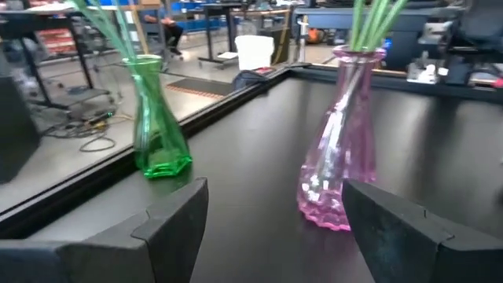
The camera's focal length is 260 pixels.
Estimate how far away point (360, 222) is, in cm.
9.1
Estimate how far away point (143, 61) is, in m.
0.255
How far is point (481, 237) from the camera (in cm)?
6.1
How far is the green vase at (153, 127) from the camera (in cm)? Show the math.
True span ~ 12.8 cm
Endpoints: (134, 62), (168, 175)
Apparent span = sqrt((168 - 134)**2 + (175 - 62)**2) = 118 px
Depth = focal length * true span / apparent span = 260 * 12.8 / 118 = 28.2 cm
